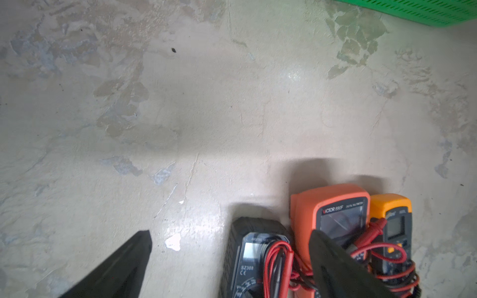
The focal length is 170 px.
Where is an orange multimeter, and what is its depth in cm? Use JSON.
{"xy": [332, 209], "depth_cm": 16.6}
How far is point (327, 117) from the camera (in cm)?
21.4
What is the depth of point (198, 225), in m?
0.18
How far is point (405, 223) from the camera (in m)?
0.21
